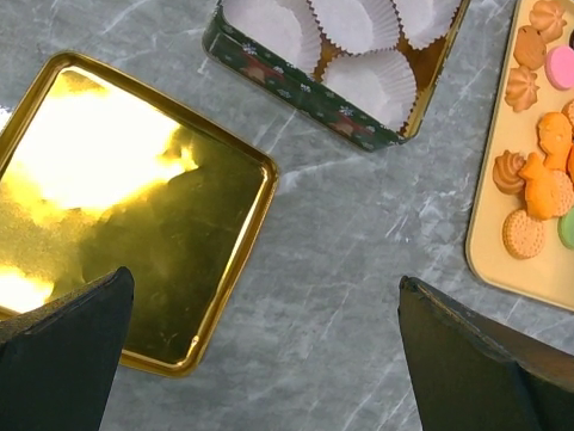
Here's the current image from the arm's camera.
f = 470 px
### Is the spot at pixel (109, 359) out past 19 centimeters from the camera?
no

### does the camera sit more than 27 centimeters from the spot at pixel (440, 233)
yes

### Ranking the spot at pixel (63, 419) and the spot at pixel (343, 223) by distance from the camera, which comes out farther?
the spot at pixel (343, 223)

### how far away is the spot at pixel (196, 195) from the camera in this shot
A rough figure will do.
34 centimeters

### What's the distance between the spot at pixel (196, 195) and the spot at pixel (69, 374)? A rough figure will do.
24 centimeters

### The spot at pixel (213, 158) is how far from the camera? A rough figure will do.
35 centimeters

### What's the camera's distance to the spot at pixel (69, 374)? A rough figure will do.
11 centimeters

